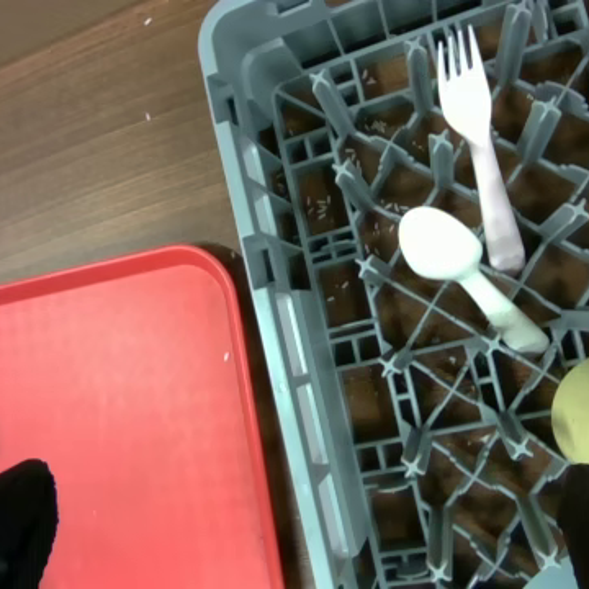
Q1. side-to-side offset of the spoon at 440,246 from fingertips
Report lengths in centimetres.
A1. It's 6.0 centimetres right.

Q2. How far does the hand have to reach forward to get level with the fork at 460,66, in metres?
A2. 0.218 metres or so.

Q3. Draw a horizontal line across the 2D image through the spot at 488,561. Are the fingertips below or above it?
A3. In the 2D image, the fingertips are above the spot at 488,561.

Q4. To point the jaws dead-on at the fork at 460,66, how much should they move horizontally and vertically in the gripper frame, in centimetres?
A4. It's 7.6 centimetres right and 6.5 centimetres up in the gripper's frame.

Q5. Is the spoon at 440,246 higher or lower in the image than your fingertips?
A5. The spoon at 440,246 is higher in the image.

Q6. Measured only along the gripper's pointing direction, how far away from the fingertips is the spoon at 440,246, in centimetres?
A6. About 15.7 centimetres along the axis.

